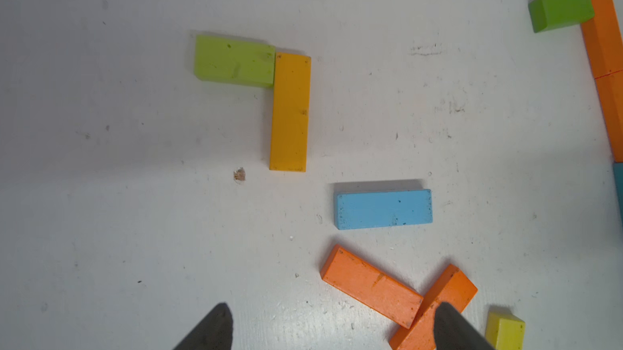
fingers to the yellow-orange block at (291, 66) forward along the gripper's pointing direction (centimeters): 16.7
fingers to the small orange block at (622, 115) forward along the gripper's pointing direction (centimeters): 21.1
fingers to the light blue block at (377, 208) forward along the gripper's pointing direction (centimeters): 12.6
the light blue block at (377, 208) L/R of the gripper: right
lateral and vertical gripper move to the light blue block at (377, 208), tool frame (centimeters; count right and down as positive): (4.8, 5.3)
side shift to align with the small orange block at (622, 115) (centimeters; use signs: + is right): 32.0
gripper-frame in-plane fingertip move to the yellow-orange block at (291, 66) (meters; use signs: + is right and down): (-0.024, -0.052)
